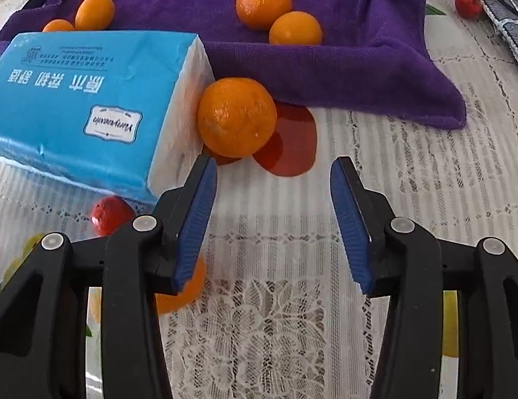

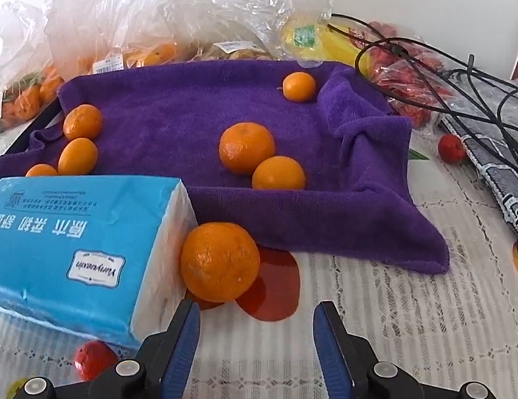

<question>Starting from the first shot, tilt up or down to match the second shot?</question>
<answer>up</answer>
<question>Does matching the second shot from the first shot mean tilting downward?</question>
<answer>no</answer>
